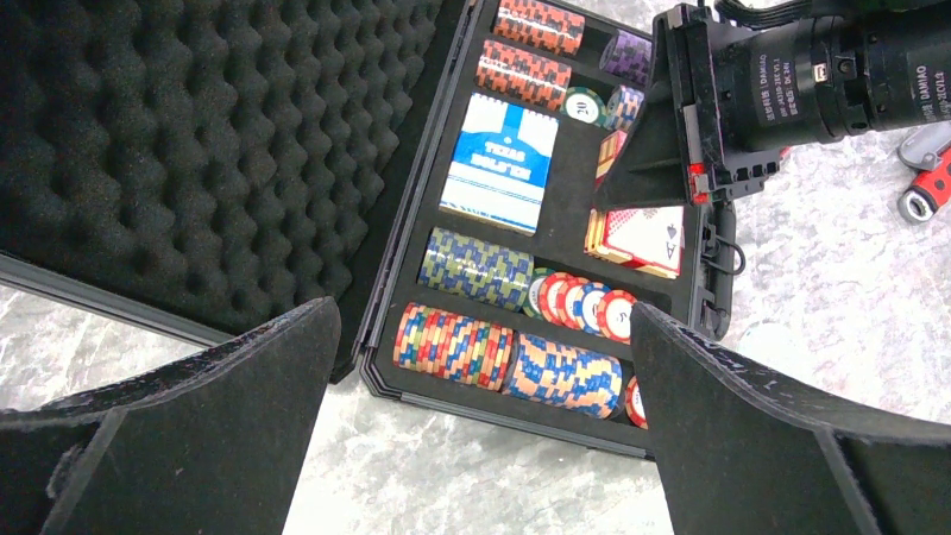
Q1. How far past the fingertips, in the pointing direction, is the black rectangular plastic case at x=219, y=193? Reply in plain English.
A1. The forward distance from the fingertips along the gripper's pointing direction to the black rectangular plastic case is 8.7 centimeters.

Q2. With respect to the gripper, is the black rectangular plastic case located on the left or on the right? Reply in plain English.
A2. Relative to the end effector, the black rectangular plastic case falls on the left.

